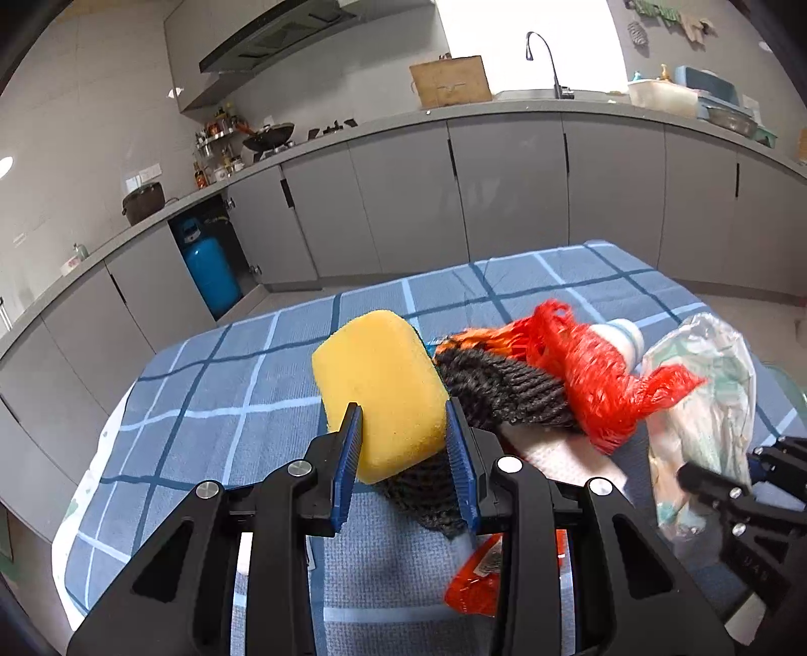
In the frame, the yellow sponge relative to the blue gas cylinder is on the right.
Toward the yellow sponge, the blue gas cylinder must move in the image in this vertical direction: down.
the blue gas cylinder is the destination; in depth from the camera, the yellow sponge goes farther
